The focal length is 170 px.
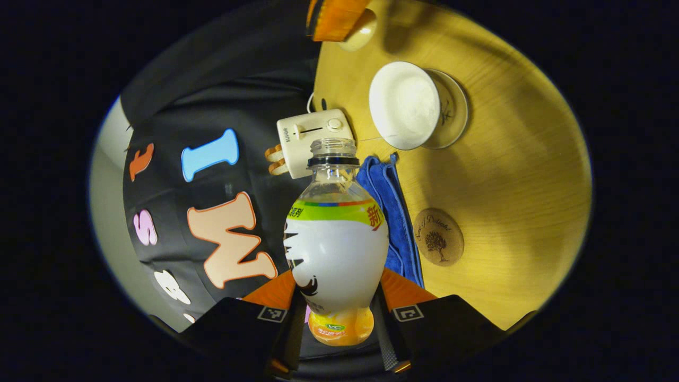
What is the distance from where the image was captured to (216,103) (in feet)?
1.747

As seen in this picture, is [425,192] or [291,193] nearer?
[425,192]

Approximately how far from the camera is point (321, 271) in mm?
74

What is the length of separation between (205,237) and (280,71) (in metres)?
0.962

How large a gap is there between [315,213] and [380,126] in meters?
0.134

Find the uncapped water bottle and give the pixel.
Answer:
(337, 243)

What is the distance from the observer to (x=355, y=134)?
0.372 metres

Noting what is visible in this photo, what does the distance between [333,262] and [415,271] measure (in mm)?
244

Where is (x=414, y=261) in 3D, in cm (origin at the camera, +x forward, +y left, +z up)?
(24.6, -12.2, -12.7)

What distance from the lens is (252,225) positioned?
55.0 centimetres

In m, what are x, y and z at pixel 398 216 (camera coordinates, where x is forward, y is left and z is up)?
(0.259, -0.090, -0.040)

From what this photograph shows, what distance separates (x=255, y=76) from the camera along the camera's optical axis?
594 mm

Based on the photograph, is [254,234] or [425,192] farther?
[254,234]

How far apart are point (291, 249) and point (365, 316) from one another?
78mm

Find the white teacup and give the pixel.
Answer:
[406,104]

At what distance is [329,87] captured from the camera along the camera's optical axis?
41.5cm

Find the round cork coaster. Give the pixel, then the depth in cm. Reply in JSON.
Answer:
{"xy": [438, 235], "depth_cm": 19.3}

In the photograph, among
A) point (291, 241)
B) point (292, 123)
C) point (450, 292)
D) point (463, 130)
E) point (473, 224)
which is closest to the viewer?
point (291, 241)

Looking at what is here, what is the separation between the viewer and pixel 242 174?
577 millimetres

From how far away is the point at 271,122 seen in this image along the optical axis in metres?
0.600
